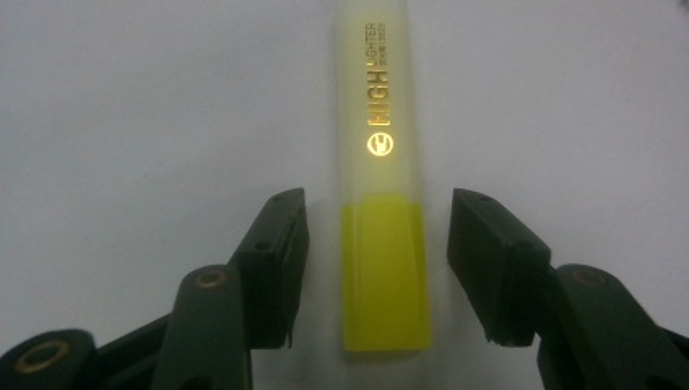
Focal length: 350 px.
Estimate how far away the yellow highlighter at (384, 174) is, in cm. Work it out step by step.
True span ≈ 2.4 cm
Edge pixels: (341, 176), (416, 174)
Apparent span = √((416 - 341)² + (176 - 174)²) = 75 px
Distance = focal length · true span / apparent span = 350 · 2.4 / 75 = 11.2 cm
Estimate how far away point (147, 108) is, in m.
0.12
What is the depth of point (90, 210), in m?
0.11
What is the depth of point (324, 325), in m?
0.11
